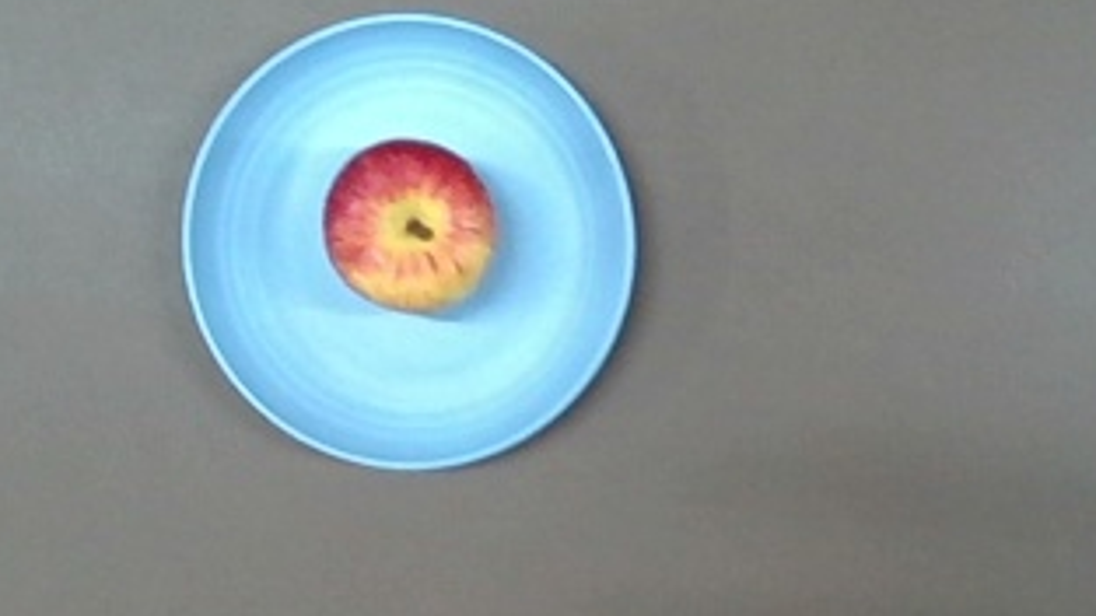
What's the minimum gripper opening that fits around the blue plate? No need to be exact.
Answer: I'd estimate 198 mm.
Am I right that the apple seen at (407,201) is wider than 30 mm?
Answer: Yes.
